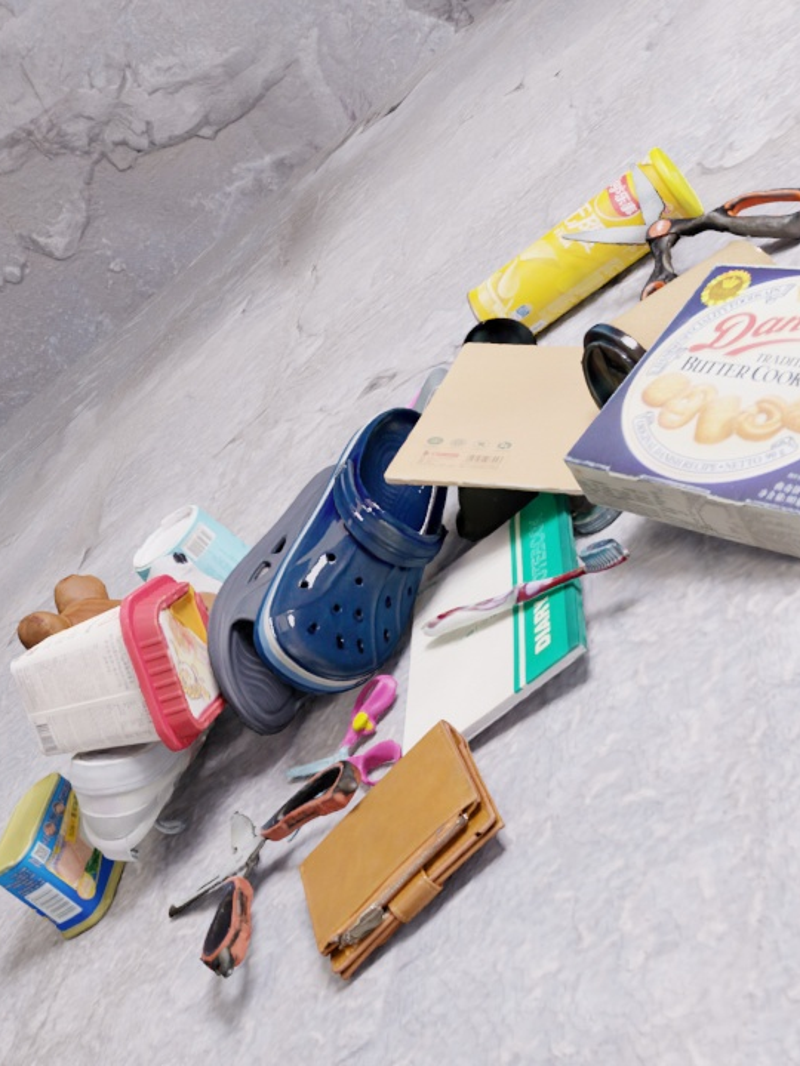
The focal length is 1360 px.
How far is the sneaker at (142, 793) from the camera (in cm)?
108.1
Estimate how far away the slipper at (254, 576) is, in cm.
105.6
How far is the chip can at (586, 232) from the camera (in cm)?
121.2
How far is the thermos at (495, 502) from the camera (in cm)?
109.0
